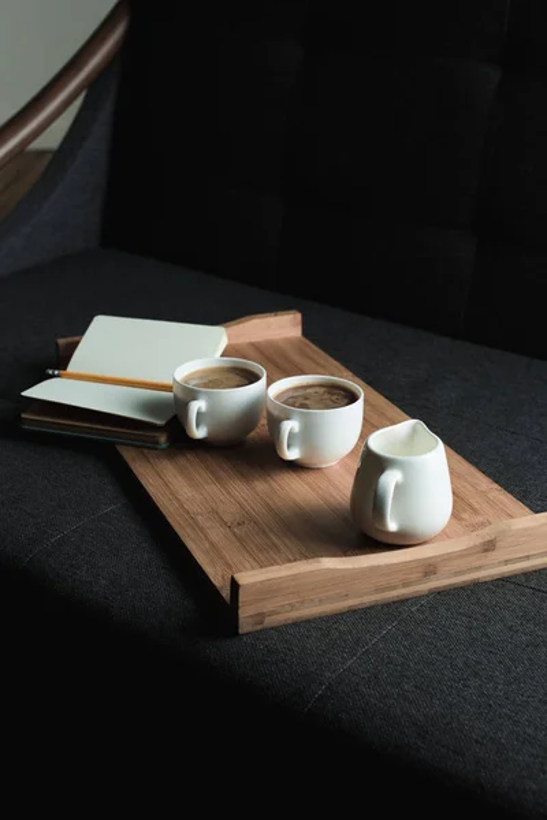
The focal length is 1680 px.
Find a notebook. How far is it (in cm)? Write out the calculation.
Location: (127, 362)
Endpoints: (29, 428), (220, 327)
Size in pixels = √((220 - 29)² + (428 - 327)²) = 216 px
Physical size ≈ 20.2 cm
Depth = focal length × physical size / size in pixels = 1680 × 20.2 / 216 = 157.1 cm
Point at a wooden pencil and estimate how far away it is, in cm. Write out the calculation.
Location: (112, 380)
Endpoints: (47, 372), (171, 387)
Size in pixels = √((171 - 47)² + (387 - 372)²) = 125 px
Physical size ≈ 11.5 cm
Depth = focal length × physical size / size in pixels = 1680 × 11.5 / 125 = 154.6 cm
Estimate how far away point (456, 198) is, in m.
1.91
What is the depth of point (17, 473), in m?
1.51
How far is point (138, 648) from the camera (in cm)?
129.2
